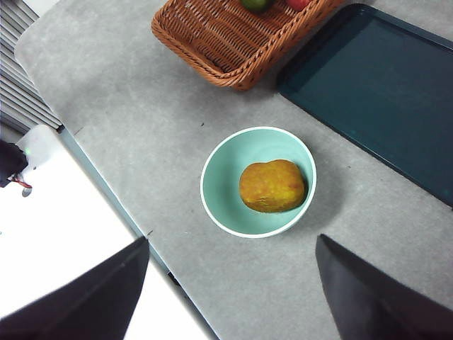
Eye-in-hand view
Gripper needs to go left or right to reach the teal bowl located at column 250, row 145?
Right
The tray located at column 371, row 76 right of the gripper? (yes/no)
Yes
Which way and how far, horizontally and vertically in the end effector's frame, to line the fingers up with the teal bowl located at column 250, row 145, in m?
Right by 0.021 m and down by 0.035 m
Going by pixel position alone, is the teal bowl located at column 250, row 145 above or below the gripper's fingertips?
Above
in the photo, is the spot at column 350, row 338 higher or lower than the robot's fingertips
Lower
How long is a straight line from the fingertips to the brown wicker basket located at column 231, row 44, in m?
0.399 m
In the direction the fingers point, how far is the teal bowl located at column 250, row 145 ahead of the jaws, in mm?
247 mm
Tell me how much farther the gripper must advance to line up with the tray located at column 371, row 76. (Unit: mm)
293 mm
